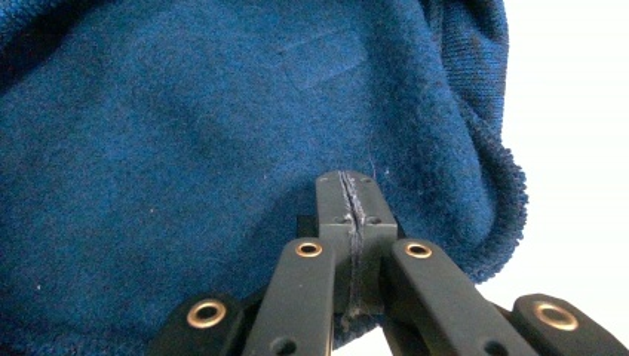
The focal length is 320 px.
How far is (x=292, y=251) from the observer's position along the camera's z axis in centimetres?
6.9

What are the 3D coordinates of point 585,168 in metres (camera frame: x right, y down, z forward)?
(0.123, -0.005, 0.146)

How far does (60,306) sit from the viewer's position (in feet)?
0.258

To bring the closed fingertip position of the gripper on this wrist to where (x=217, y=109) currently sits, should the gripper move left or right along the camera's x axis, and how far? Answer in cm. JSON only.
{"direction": "left", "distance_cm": 3.8}

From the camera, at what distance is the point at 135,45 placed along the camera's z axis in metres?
0.093

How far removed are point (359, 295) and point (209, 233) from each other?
43 millimetres

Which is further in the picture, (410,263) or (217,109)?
(217,109)

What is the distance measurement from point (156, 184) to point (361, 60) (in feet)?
0.248

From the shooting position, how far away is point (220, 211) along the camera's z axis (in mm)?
89

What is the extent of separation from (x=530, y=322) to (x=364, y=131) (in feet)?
0.215

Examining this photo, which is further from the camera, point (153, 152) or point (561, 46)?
point (561, 46)

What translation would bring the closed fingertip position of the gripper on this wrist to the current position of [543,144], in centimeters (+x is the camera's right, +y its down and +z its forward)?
(9.4, -2.3, 3.1)

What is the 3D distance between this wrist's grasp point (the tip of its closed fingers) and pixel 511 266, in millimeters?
73

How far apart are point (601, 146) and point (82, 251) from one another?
21.0 cm

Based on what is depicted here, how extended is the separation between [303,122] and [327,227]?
39 mm

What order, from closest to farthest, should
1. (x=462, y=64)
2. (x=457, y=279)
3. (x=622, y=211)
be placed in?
(x=457, y=279)
(x=462, y=64)
(x=622, y=211)

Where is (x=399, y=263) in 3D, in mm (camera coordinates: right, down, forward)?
(17, 17, 64)

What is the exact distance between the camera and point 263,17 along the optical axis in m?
0.105

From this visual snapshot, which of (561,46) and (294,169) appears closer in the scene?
(294,169)

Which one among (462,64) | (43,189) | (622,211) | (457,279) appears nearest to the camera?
(457,279)

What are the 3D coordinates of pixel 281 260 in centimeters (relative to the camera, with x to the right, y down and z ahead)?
(-0.7, 1.7, 6.7)

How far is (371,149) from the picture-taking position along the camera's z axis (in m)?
0.101

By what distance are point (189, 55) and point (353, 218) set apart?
0.068 m

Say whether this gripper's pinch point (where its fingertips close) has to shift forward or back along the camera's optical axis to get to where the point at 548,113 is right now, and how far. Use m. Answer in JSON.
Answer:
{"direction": "forward", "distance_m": 0.036}

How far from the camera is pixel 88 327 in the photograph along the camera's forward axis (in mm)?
78

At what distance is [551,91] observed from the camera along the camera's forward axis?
0.503 ft

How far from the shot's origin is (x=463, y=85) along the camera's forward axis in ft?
0.376
